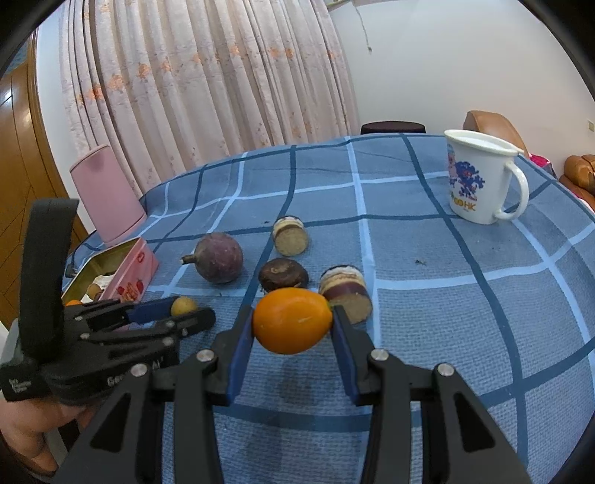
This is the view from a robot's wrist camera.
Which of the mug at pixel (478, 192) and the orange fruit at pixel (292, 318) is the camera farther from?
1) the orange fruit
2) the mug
2

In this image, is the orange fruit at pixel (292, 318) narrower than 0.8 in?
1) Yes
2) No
2

